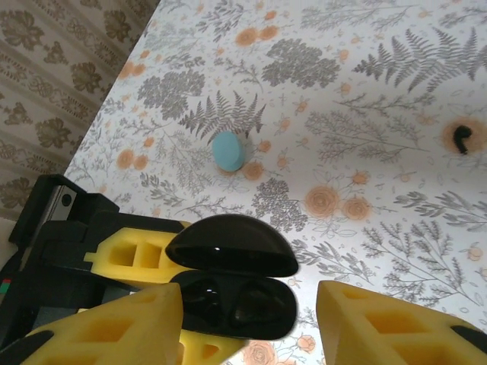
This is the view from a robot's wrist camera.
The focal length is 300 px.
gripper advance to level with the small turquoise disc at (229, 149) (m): 0.33
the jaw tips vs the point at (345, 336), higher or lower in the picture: higher
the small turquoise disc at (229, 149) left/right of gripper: left
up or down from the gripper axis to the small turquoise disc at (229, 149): down
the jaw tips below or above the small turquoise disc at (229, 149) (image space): below
